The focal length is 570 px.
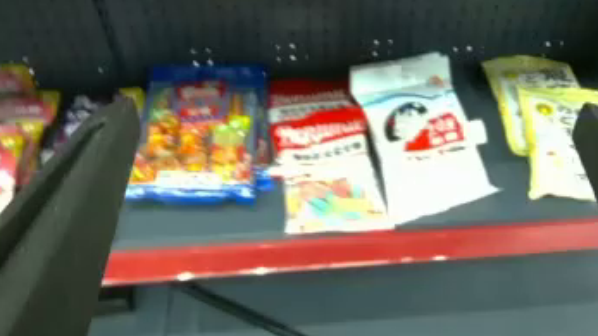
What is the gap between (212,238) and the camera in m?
0.668

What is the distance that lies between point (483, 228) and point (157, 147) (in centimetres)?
41.3

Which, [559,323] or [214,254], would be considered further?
[559,323]

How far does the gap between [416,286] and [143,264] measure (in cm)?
55.4

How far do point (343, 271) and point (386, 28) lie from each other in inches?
18.61

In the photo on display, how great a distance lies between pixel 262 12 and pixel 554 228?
1.530ft

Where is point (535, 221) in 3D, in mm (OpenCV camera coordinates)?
(283, 65, 675)

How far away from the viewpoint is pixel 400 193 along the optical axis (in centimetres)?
68.4

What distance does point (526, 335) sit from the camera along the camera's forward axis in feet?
3.237

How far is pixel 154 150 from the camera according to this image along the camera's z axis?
71.5 centimetres

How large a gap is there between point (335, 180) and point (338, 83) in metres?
0.189

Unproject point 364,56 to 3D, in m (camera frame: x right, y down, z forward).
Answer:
(0.097, -0.167, 0.838)

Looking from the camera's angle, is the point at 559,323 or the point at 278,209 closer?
the point at 278,209

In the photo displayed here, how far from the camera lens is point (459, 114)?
0.727m

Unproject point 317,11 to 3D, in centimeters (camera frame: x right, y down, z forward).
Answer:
(2.5, -21.6, 77.3)

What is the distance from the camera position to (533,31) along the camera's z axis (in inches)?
32.31

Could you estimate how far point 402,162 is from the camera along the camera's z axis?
696mm

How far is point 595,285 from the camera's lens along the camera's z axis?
1040mm

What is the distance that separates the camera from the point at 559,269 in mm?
1059

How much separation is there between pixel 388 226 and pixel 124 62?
44.5 cm

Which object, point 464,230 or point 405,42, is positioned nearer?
point 464,230
